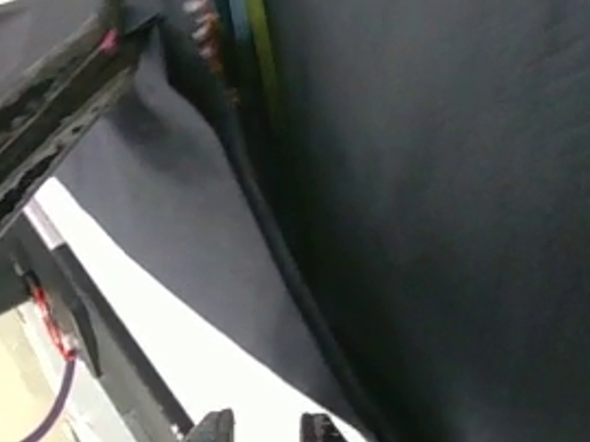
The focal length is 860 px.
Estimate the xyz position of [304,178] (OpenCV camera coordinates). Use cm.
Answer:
(0.2, -0.7, 14.6)

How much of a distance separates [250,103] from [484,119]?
56 mm

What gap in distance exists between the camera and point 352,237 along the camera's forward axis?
5.54 inches

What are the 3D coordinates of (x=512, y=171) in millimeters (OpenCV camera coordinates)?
(25, -5, 101)

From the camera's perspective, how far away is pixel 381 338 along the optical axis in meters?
0.148

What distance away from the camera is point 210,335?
0.264 metres

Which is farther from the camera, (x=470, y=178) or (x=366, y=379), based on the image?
(x=366, y=379)

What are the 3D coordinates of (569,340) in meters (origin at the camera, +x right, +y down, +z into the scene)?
(0.033, 0.015, 0.104)

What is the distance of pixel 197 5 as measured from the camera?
0.473 ft

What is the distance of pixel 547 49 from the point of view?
0.089 metres

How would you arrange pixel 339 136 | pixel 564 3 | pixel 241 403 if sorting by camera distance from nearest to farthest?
pixel 564 3
pixel 339 136
pixel 241 403

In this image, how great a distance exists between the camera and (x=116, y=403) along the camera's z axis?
1.735ft

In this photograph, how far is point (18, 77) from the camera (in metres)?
0.124

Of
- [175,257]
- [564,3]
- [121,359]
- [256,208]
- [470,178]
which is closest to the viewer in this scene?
[564,3]

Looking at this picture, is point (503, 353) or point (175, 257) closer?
point (503, 353)

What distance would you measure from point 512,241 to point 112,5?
0.069m

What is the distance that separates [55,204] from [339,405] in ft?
0.943

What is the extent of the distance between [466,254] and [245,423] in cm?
17.9

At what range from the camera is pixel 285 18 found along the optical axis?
0.423 feet

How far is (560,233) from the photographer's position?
9.8cm

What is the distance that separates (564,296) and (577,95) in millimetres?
26

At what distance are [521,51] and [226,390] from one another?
0.207 m

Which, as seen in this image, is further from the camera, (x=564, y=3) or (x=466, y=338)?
(x=466, y=338)
